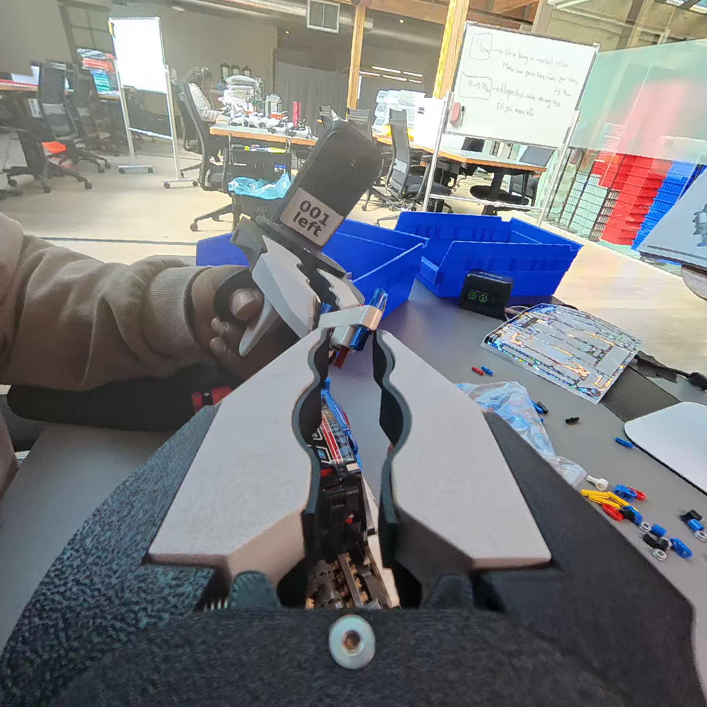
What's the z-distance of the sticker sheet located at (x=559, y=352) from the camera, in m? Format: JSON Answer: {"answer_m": 0.53}
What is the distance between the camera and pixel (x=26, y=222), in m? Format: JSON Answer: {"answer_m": 2.93}
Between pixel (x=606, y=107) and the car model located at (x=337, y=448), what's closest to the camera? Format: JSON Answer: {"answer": "car model located at (x=337, y=448)"}
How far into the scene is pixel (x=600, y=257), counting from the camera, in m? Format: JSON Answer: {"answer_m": 4.11}
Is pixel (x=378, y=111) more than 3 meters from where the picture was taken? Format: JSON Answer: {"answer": true}
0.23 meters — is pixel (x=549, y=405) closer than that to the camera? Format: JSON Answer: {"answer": false}
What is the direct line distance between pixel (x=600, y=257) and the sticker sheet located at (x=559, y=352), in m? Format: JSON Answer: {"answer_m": 4.37}
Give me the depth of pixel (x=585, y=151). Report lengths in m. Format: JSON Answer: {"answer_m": 5.07}
